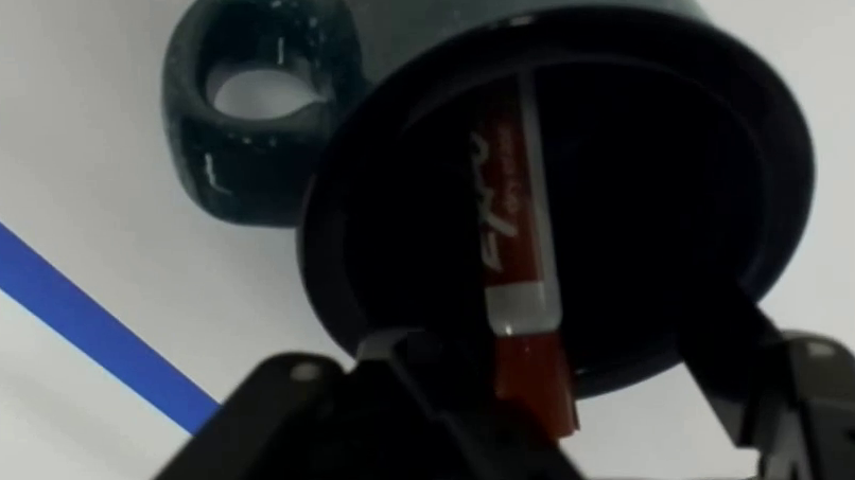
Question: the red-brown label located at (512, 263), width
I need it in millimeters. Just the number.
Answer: 12

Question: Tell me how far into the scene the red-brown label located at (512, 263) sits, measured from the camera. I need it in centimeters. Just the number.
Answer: 17.1

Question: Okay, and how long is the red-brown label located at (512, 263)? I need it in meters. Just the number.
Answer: 0.041

